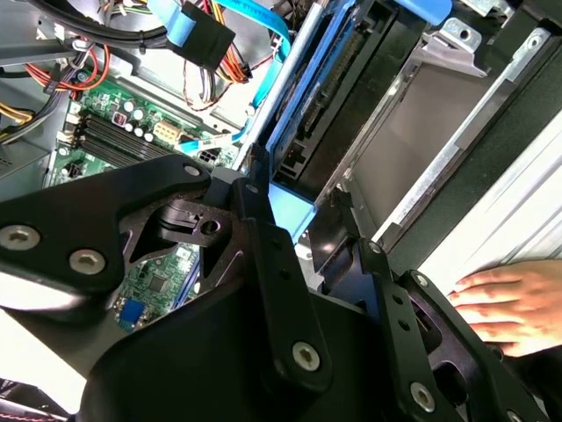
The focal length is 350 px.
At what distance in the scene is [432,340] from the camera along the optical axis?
105 mm

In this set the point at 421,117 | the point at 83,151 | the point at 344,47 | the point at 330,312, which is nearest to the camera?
the point at 330,312

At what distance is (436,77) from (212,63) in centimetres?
18.8

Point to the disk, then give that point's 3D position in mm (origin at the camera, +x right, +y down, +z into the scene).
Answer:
(329, 100), at (20, -44, 140)

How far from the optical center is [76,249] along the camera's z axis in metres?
0.064

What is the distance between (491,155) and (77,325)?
0.517 feet

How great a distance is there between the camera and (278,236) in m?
0.090

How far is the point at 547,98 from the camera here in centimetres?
13.5

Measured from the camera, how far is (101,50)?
0.918 feet

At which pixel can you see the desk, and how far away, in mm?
(527, 202), 345 mm

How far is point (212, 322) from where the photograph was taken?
0.227ft

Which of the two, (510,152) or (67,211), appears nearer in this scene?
(67,211)

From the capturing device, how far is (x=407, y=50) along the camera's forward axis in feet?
0.430

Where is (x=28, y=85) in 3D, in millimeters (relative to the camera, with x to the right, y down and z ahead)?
(-219, -108, 300)

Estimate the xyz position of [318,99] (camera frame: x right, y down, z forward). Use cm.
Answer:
(1.6, -4.4, 14.1)

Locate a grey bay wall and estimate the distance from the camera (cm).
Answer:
(430, 132), 21.1 cm

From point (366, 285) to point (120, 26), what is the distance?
289 mm

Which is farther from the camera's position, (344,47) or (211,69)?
(344,47)

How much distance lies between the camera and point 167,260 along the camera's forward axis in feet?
1.214

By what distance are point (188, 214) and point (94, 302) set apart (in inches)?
1.85
